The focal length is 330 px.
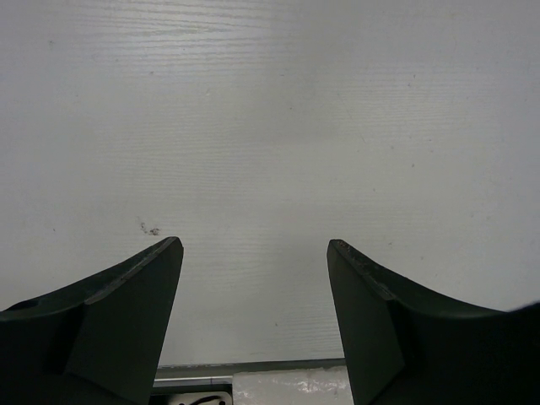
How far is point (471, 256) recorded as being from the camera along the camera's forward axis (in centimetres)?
31.1

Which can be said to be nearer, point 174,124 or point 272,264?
point 174,124

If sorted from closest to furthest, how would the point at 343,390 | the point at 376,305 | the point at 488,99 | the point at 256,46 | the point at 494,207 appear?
1. the point at 376,305
2. the point at 256,46
3. the point at 488,99
4. the point at 494,207
5. the point at 343,390

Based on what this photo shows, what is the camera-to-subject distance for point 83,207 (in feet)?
0.902

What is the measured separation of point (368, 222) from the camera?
295 millimetres

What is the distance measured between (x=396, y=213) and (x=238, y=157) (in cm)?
14.9

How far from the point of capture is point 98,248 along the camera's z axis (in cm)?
28.4

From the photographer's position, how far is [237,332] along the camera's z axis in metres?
0.313

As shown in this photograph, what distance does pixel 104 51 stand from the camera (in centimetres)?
24.8

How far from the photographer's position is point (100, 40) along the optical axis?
0.809 ft

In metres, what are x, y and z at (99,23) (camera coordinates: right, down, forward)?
(-0.125, -0.138, 0.244)

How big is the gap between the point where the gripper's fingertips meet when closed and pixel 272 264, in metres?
0.154

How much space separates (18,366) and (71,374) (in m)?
0.013

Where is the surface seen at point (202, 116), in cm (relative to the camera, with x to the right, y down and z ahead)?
(-5.1, -7.4, 26.4)

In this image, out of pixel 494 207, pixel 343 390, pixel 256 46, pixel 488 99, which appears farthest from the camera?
pixel 343 390

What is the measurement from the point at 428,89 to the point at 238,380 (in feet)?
1.042

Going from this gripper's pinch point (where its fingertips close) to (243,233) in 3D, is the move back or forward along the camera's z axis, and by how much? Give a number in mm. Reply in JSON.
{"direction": "forward", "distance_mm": 140}

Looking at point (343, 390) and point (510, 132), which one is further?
point (343, 390)

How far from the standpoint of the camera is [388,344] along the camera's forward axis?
78mm

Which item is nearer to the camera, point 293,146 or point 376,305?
point 376,305

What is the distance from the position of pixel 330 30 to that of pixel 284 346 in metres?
0.283

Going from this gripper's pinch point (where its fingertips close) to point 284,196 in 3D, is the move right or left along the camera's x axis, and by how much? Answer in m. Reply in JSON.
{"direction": "right", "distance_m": 0.021}

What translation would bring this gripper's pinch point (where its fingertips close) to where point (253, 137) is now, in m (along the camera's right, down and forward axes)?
(-0.005, -0.074, 0.122)

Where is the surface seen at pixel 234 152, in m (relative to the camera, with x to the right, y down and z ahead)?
(-0.027, -0.046, 0.273)

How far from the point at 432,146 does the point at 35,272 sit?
0.363 m

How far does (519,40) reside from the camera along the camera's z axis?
0.267 meters

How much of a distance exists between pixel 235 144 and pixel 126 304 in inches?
7.71
